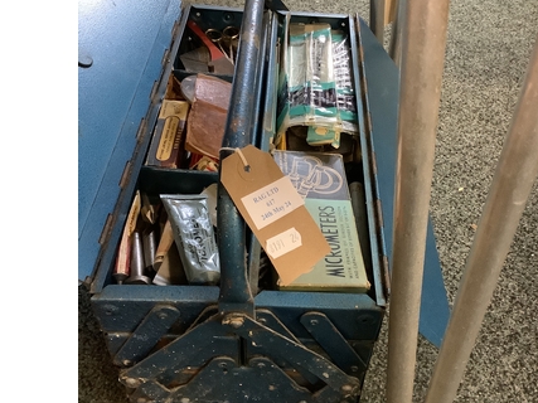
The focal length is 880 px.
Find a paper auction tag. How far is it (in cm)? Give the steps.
Pixel: (274, 212)
Edges: (236, 153), (309, 270)
Size in pixels = √((309 - 236)² + (270 - 153)²) = 138 px
Actual size ≈ 10.8 cm
Depth = focal length · actual size / size in pixels = 880 · 10.8 / 138 = 68.9 cm
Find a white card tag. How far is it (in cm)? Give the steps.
Pixel: (272, 202)
Edges: (248, 213), (296, 190)
Size in pixels = √((296 - 248)² + (213 - 190)²) = 53 px
Actual size ≈ 4.1 cm
Depth = focal length · actual size / size in pixels = 880 · 4.1 / 53 = 68.1 cm
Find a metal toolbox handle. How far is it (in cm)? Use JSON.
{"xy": [243, 121], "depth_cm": 69.7}
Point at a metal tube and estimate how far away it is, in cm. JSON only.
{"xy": [488, 252], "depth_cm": 61.0}
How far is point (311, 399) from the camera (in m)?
0.845
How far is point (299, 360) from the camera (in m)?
0.788
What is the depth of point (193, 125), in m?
0.940
